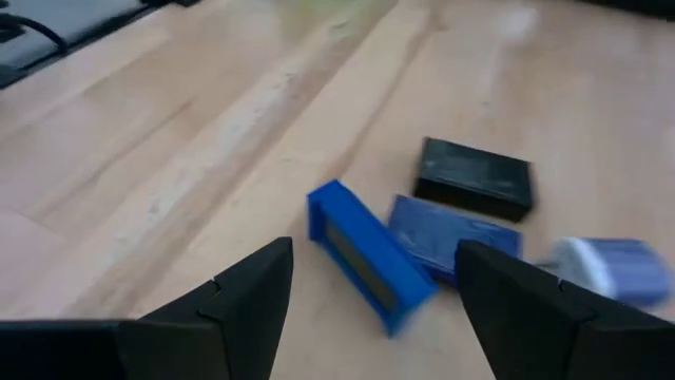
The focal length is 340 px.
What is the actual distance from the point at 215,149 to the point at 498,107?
0.197m

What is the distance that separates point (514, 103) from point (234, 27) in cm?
23.8

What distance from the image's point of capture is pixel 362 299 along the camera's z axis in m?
0.150

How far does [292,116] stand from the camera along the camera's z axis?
0.739ft

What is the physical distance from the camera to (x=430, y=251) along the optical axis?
14.9 centimetres

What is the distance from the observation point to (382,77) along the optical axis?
260mm

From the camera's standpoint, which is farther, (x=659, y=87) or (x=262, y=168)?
(x=659, y=87)

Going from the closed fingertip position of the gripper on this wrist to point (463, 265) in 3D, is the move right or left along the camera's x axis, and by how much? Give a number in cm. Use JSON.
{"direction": "right", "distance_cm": 2.5}

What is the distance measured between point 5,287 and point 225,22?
0.249 m

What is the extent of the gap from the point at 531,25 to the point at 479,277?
1.130 feet

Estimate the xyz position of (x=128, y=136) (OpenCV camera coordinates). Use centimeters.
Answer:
(-12.8, -3.4, 20.4)

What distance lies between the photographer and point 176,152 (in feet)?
0.650

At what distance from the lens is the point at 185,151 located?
0.199 m

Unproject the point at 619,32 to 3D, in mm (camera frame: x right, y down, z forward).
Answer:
(280, -160, 338)

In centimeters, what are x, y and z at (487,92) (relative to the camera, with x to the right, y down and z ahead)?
(11.2, -7.6, 25.7)

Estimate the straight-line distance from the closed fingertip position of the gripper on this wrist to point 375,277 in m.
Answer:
0.023

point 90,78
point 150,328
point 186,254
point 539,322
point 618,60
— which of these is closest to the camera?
point 150,328

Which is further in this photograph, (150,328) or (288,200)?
(288,200)

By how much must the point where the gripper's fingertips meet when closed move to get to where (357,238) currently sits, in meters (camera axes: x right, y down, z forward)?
(-0.004, -0.001, 0.021)

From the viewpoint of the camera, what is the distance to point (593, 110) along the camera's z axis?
0.825 feet

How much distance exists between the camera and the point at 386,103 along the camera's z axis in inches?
9.44

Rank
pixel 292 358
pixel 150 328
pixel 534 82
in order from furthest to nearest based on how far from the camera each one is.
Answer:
pixel 534 82, pixel 292 358, pixel 150 328

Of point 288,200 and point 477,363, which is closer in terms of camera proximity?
point 477,363

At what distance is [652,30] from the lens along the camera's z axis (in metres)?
0.344

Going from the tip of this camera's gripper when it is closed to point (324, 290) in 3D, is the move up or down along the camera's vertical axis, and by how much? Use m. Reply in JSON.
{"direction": "down", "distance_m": 0.025}

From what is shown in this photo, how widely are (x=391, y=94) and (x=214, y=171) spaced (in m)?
0.135
